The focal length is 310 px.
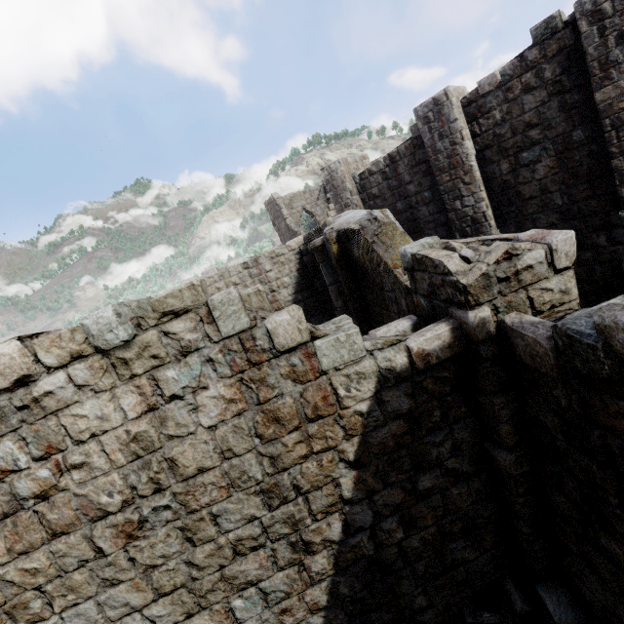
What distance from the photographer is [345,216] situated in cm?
818

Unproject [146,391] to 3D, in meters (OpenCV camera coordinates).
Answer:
(-1.76, 0.85, 3.32)

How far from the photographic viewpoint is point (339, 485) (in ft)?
12.5

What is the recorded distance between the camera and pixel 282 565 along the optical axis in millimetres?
3857

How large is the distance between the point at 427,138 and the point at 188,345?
35.9ft

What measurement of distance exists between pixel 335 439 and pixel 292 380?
0.90 meters

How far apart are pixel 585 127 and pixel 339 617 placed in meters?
11.9

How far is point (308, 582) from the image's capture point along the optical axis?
3957 millimetres

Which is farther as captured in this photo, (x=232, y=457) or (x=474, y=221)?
(x=474, y=221)

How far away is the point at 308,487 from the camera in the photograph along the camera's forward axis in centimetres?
373

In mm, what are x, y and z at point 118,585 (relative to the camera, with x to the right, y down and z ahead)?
(-2211, 3124, 3564)

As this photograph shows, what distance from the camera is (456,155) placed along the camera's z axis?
10.2m

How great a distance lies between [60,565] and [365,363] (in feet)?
13.1

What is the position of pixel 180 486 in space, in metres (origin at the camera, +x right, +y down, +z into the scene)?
(-1.45, 1.93, 3.46)

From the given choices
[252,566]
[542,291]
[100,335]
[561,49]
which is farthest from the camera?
[561,49]

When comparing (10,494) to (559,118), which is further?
(559,118)

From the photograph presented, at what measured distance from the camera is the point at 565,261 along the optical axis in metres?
3.34

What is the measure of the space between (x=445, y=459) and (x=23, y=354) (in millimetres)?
4830

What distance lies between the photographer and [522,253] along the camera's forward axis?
3.27m

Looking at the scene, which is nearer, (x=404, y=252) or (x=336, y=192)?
(x=404, y=252)

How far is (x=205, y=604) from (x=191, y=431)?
2269 mm

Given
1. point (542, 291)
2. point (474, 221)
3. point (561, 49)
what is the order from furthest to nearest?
point (474, 221)
point (561, 49)
point (542, 291)

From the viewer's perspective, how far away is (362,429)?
12.2ft
